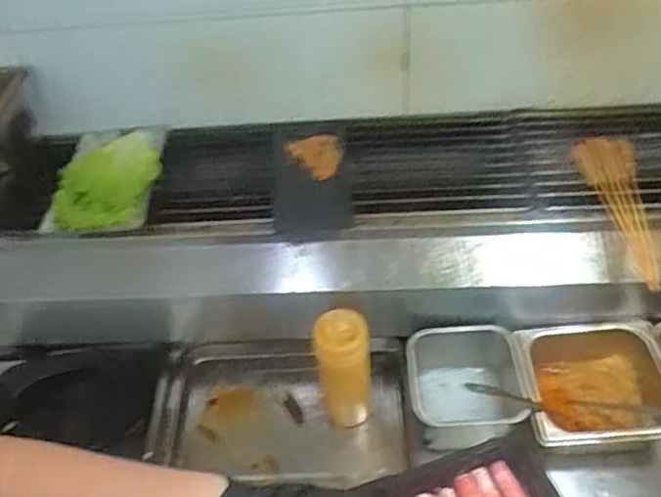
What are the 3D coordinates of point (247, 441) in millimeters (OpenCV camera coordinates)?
(-115, 268, 817)

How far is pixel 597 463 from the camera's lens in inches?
29.70

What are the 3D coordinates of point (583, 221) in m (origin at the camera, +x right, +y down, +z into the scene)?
(0.312, -0.033, 0.727)

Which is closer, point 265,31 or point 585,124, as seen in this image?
point 585,124

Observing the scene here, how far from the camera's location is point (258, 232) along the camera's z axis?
30.07 inches

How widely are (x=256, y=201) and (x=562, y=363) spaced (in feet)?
1.520

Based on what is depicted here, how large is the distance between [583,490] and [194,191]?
0.633 meters

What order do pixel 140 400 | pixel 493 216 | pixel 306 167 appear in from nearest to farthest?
1. pixel 493 216
2. pixel 306 167
3. pixel 140 400

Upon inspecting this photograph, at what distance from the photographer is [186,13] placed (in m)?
0.800

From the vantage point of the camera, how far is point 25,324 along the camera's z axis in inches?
32.30

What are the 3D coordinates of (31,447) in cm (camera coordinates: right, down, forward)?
(-22.5, 15.0, 44.3)

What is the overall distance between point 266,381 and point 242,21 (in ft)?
1.706

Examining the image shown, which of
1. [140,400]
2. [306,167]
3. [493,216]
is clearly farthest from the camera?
[140,400]

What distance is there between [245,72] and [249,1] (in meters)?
0.245

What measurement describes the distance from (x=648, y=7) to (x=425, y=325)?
0.559 m

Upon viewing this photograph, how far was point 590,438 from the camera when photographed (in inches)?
26.63

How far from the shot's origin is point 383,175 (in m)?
0.780

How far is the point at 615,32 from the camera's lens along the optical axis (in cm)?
86.7

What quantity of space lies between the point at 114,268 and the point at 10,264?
145 mm

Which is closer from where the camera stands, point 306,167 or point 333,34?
point 306,167

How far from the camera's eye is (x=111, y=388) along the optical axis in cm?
89.0

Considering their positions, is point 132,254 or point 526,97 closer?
point 132,254

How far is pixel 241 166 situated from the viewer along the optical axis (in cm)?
84.9
